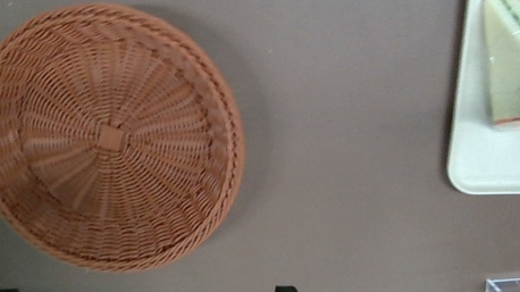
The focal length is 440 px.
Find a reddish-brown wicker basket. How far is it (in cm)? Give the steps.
Pixel: (106, 131)
Edges: (7, 38), (206, 237)
Size in the image = √((206 − 7)² + (237 − 38)²) = 281 px
True size ≈ 28.6 cm
Depth = focal length × true size ÷ size in the image = 440 × 28.6 ÷ 281 = 44.8 cm
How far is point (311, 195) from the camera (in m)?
0.512
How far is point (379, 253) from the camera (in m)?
0.526
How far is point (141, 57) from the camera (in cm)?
47.0
